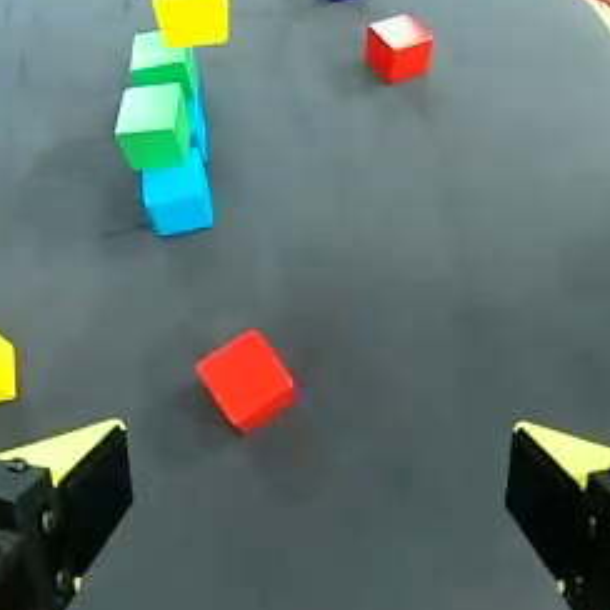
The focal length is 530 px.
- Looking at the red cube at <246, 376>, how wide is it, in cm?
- Around 2.9 cm.
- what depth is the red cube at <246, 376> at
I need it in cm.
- Around 20.5 cm.
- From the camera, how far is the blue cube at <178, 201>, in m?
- Around 0.248 m.
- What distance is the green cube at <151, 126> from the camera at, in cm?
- Around 23.0 cm.
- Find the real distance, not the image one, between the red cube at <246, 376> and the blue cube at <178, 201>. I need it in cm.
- Around 9.3 cm.
